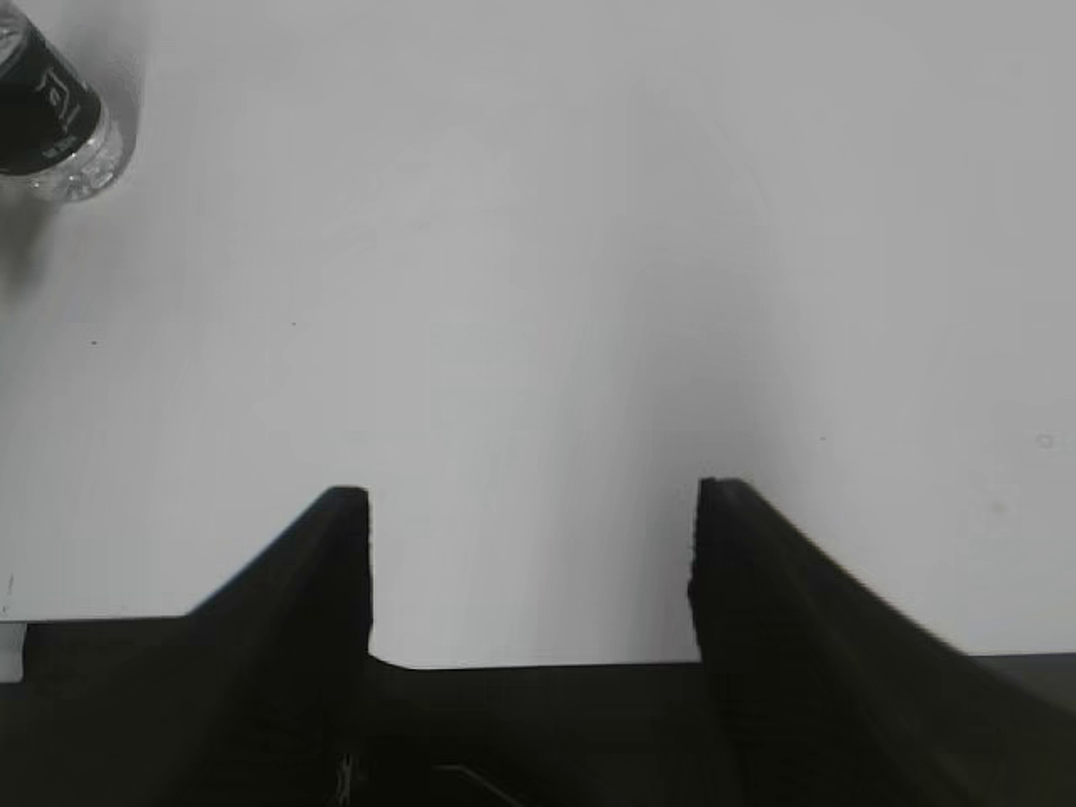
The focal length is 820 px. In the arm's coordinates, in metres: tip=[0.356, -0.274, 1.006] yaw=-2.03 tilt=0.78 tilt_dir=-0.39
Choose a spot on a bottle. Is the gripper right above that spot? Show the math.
Bottle: pixel (61, 143)
Spot straight below the gripper: (564, 632)
Gap right in the image ≈ -0.238 m
Gap up in the image ≈ 0.228 m
Image right, in the arm's axes = (cos(yaw), sin(yaw)) = (cos(-2.03), sin(-2.03)) = (-0.443, -0.896)
Image up, in the arm's axes = (-sin(yaw), cos(yaw)) = (0.896, -0.443)
Move = gap right * image right + gap up * image up = -0.238 * (-0.443, -0.896) + 0.228 * (0.896, -0.443) = (0.310, 0.112) m
New position = tip + move = (0.356, -0.274) + (0.310, 0.112) = (0.666, -0.162) m
Distance to move = sqrt(0.310^2 + 0.112^2) = 0.330 m
Lined up (within 0.02 m)? 0.330 >= 0.02, so no
